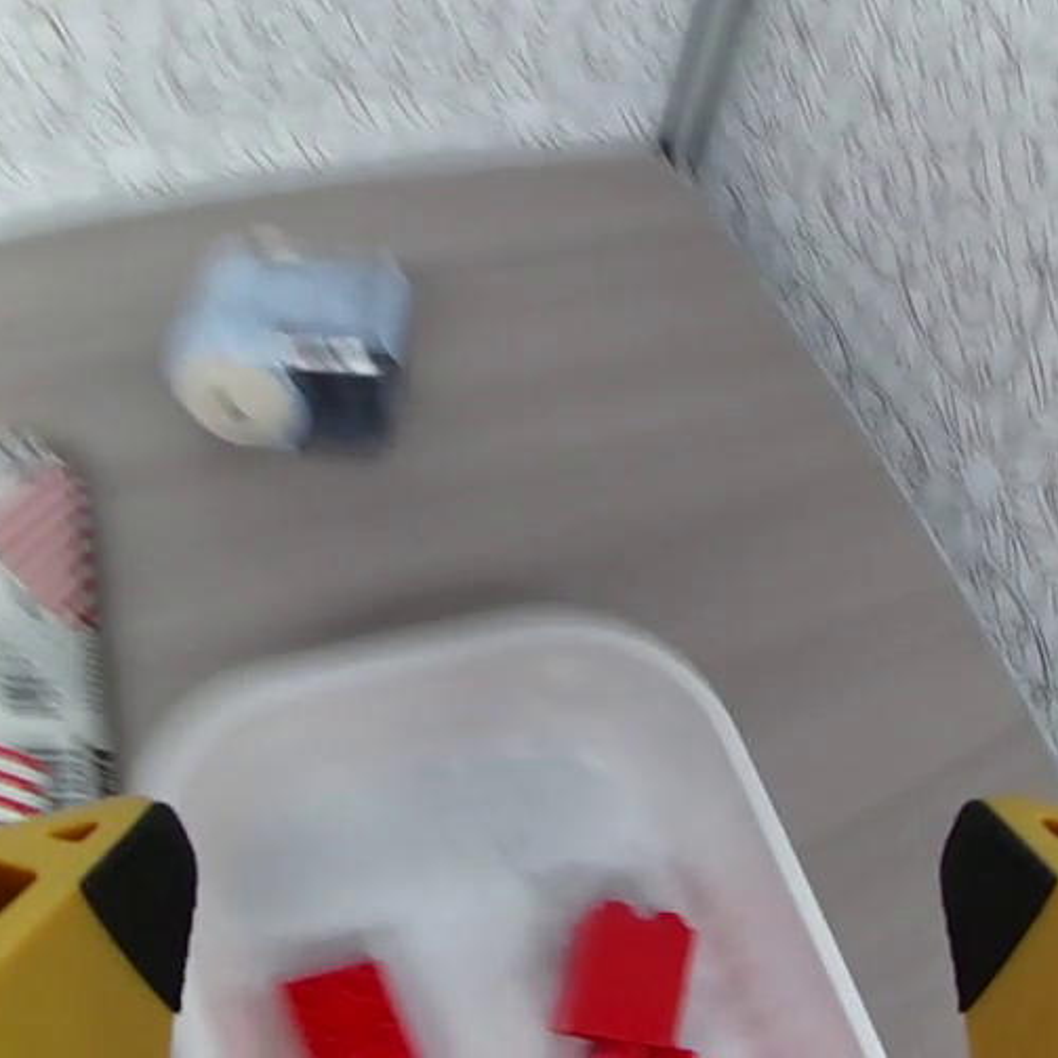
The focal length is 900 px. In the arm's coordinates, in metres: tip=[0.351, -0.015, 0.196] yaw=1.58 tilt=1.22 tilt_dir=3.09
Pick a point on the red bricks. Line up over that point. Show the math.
Red bricks: at (625, 970)
Going straight down, the gripper lands at: (505, 999)
Offset right in the picture ≈ 0.031 m
Offset up in the picture ≈ 0.007 m
Picture right, in the arm's axes = (cos(yaw), sin(yaw)) = (cos(1.58), sin(1.58)) = (-0.009, 1.000)
Picture up, in the arm's axes = (-sin(yaw), cos(yaw)) = (-1.000, -0.009)
Move = offset right × picture right + offset up × picture up = 0.031 × (-0.009, 1.000) + 0.007 × (-1.000, -0.009) = (-0.007, 0.031) m
New position = tip + move = (0.351, -0.015) + (-0.007, 0.031) = (0.344, 0.016) m
Length of the move = √((-0.007)² + 0.031²) = 0.032 m
Lined up to begin with (within 0.02 m)? 0.032 ≥ 0.02, so no
